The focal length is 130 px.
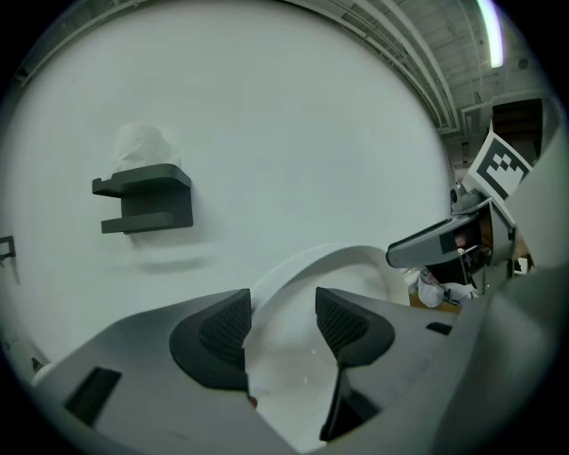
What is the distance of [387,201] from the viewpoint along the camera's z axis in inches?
18.30

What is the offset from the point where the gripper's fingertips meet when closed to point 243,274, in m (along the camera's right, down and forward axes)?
(-0.099, 0.057, 0.177)

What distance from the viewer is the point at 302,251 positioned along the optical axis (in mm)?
335

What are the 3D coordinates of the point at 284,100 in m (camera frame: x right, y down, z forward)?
(0.002, -0.339, 0.286)

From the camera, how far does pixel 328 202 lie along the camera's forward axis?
35.3cm

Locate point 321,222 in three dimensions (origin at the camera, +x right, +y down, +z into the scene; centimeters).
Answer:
(10.2, -0.7, 34.9)

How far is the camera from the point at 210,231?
0.842 ft

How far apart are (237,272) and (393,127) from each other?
37.58 inches

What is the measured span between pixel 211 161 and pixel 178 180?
9.4 cm

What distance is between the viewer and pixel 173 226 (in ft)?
0.737

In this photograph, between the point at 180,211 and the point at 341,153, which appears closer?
the point at 180,211

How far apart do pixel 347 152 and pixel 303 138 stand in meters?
0.159

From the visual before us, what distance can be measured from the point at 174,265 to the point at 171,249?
0.116 ft

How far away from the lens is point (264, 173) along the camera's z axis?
0.287 m

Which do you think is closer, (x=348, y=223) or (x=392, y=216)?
(x=348, y=223)

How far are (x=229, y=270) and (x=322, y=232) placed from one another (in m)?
0.250

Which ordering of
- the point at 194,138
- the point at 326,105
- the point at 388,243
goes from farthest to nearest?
the point at 388,243 > the point at 326,105 > the point at 194,138

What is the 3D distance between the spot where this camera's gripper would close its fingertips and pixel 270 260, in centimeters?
20.3

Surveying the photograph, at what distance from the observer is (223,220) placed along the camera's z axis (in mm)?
265

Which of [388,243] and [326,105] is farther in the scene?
[388,243]

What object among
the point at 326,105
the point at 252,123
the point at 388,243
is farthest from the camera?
the point at 388,243

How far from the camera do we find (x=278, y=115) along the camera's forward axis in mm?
286

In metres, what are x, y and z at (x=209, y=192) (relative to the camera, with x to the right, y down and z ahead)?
(-0.151, -0.068, 0.250)

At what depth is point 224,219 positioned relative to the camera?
10.44 inches

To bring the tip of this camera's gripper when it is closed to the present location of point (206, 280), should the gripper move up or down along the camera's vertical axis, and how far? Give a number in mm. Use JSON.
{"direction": "down", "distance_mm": 68}

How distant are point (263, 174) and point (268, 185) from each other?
0.088 feet

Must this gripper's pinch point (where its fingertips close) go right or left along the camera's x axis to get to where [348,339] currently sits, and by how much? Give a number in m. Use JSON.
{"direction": "right", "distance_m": 0.026}
